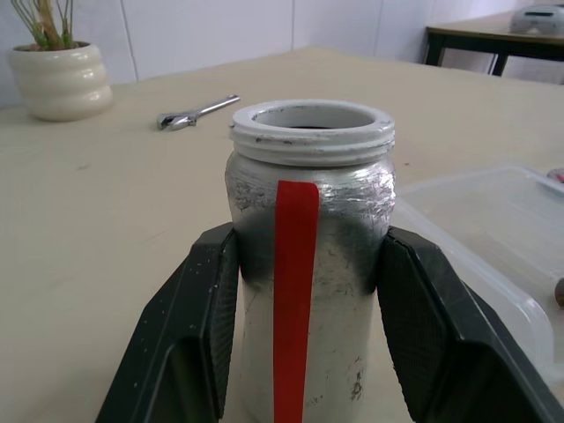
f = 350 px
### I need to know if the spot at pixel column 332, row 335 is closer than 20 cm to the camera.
yes

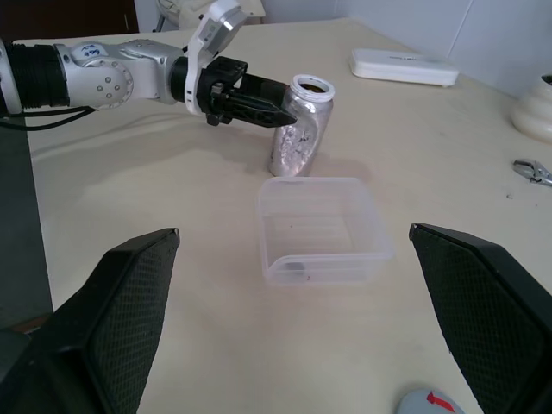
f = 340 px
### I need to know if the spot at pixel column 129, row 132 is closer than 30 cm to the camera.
no

